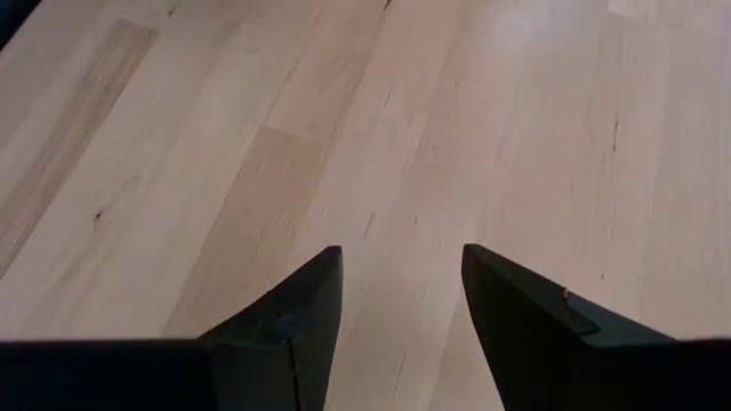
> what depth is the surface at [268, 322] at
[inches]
I'd estimate 2.5 in.
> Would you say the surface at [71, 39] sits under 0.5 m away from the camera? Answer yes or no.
Yes.
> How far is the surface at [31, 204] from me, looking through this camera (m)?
About 0.212 m.
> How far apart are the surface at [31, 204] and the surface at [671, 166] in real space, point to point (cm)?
Just about 37.7 cm.
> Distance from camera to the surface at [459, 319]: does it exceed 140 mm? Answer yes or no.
Yes.
